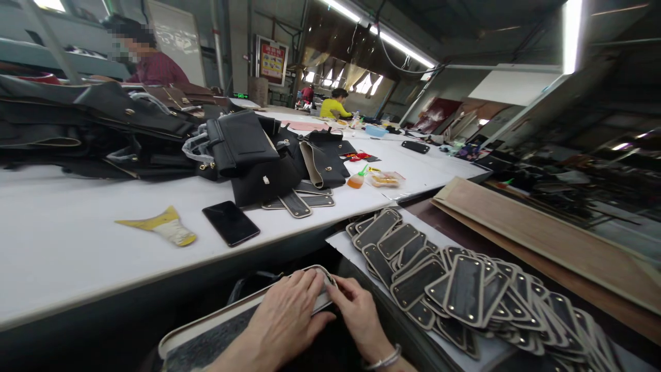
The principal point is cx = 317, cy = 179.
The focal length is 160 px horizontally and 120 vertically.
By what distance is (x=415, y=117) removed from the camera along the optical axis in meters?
6.135

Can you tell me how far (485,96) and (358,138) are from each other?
1.526m

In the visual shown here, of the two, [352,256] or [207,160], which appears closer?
[207,160]

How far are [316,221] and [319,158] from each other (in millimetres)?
344

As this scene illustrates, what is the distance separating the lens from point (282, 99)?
11.266ft

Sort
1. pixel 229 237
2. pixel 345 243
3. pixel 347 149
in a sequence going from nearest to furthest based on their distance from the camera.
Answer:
pixel 229 237 < pixel 345 243 < pixel 347 149

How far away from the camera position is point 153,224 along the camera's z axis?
36.0 centimetres

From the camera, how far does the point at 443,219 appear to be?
763mm

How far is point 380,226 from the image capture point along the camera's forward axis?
1.868 ft

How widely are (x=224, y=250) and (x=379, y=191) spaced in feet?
1.999

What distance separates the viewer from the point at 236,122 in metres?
0.464

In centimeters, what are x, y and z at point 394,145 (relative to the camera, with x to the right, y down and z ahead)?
(75.1, -43.4, 155.4)

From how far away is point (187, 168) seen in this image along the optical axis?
517 mm

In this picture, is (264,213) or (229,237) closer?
(229,237)

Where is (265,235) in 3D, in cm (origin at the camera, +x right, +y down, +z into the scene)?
(-12.9, 18.3, 39.5)

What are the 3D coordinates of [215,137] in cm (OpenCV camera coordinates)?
(-27.4, -14.9, 43.1)

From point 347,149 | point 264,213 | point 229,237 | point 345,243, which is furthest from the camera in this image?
point 347,149

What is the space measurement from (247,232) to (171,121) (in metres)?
0.668

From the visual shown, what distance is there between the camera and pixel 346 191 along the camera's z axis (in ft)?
2.138

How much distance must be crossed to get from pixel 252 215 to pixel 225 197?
11.6 centimetres

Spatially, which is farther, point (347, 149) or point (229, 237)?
point (347, 149)

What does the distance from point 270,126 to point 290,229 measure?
50.2cm

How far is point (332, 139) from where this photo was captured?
1037mm
